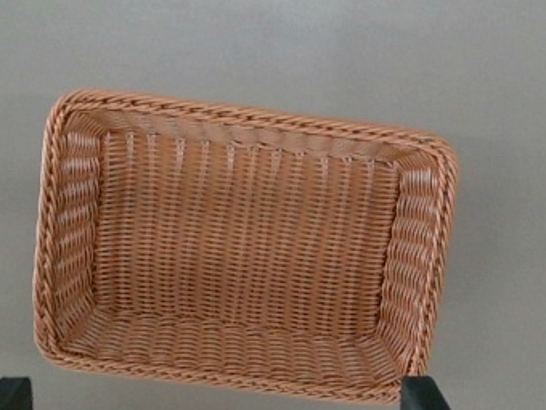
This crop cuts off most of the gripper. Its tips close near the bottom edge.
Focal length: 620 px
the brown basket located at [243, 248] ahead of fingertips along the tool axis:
41.7 cm
